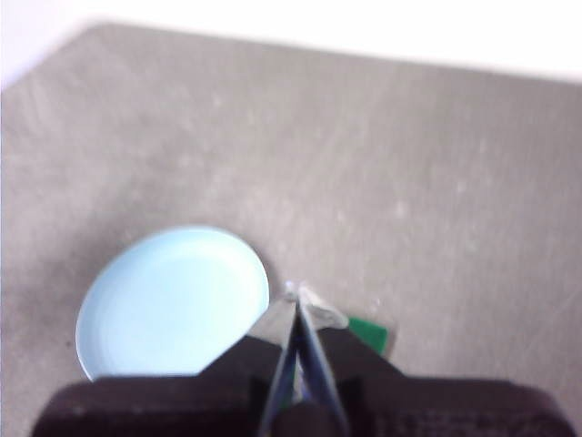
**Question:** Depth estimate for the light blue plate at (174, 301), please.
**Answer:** 45.2 cm.

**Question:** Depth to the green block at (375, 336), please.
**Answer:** 38.1 cm or so.

